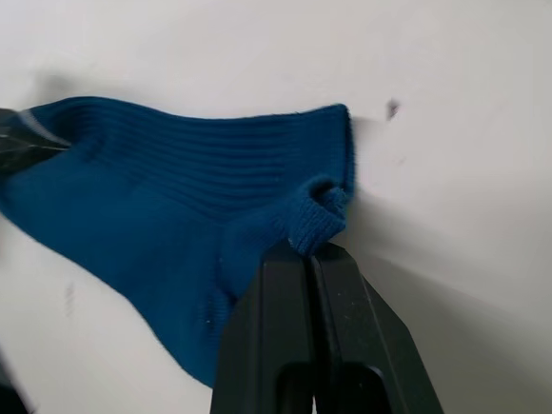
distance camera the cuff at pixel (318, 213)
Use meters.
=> ~0.094 meters.
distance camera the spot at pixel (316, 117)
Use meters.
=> ~0.125 meters.
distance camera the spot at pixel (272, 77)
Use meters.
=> ~0.144 meters.
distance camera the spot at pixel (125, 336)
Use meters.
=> ~0.137 meters.
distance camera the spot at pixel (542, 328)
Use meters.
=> ~0.083 meters.
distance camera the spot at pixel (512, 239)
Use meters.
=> ~0.092 meters.
